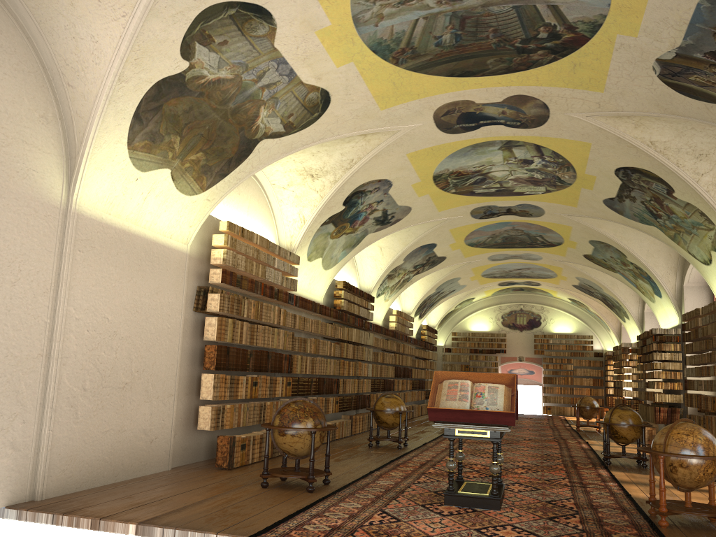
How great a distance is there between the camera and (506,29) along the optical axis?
395 inches

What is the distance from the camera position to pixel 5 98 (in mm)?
7943

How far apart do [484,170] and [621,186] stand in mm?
3481

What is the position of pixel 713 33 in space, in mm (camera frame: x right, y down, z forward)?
(4910, -3420, 8561)

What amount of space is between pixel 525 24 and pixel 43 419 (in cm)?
927

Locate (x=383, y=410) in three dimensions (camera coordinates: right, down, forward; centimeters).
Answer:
(67, 338, 1623)

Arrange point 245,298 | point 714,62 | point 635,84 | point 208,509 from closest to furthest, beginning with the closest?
point 208,509 → point 714,62 → point 635,84 → point 245,298

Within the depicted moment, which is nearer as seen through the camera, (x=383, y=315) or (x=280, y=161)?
(x=280, y=161)

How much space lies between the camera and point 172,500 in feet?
28.5

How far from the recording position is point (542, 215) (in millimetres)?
20741

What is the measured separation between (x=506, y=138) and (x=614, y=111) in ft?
9.57

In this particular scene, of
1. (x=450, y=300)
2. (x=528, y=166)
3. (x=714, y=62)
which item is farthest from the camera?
(x=450, y=300)

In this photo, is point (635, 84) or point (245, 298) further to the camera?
point (245, 298)

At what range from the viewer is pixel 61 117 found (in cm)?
887

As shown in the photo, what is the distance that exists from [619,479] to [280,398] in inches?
312

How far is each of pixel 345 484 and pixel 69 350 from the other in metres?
4.93

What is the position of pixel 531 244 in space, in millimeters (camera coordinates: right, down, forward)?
(7119, -1496, 25401)

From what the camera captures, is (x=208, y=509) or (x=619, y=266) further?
(x=619, y=266)

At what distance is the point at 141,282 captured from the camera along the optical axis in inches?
414

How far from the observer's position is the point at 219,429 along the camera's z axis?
473 inches

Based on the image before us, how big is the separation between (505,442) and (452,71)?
11.9 meters

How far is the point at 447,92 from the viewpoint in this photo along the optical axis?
12277 mm

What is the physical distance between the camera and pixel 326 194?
50.7 feet
